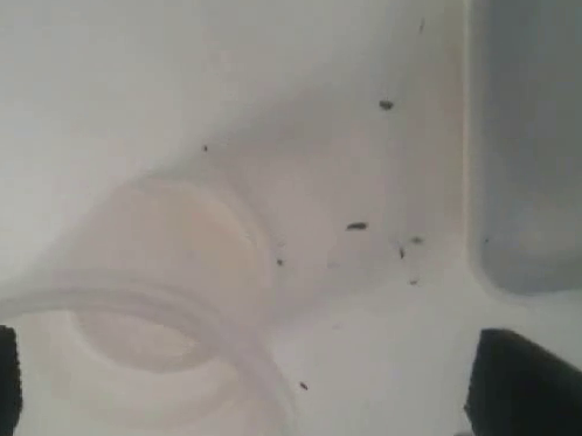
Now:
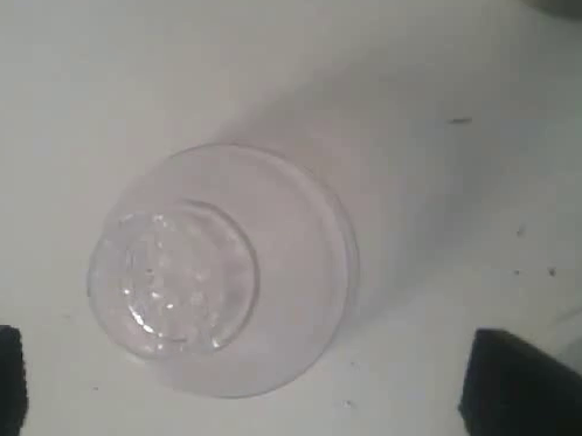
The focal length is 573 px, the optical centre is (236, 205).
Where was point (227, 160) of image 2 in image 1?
out of view
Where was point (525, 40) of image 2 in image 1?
out of view
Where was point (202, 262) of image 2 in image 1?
out of view
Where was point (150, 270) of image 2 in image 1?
out of view
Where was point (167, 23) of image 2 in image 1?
out of view
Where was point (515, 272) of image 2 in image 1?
out of view
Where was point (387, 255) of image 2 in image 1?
out of view
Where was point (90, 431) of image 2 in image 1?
out of view
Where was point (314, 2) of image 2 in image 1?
out of view
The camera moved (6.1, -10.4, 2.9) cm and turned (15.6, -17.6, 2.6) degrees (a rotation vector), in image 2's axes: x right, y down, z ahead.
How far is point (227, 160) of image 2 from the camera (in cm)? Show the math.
In image 1: out of view, so can't triangulate
Depth by eye: about 22.4 cm
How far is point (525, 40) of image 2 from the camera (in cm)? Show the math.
In image 1: out of view, so can't triangulate
Depth by eye: about 19.5 cm
